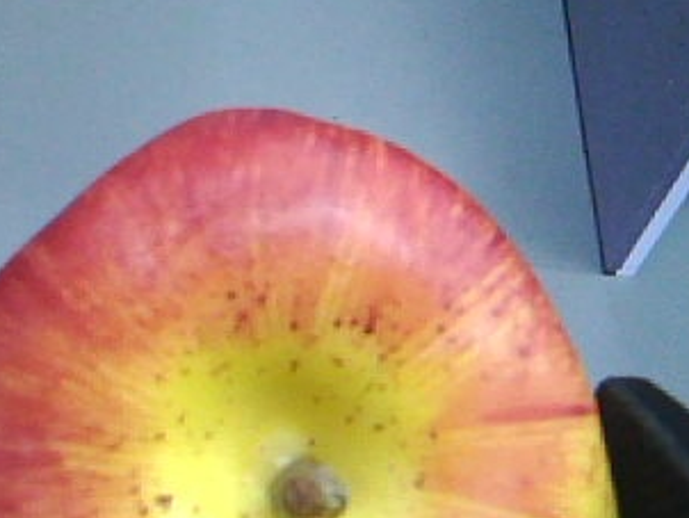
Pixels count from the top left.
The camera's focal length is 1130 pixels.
point-to-point distance pixel (482, 309)–the apple at (268, 448): 3 cm
pixel (10, 373) depth: 11 cm
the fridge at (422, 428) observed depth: Not in this picture
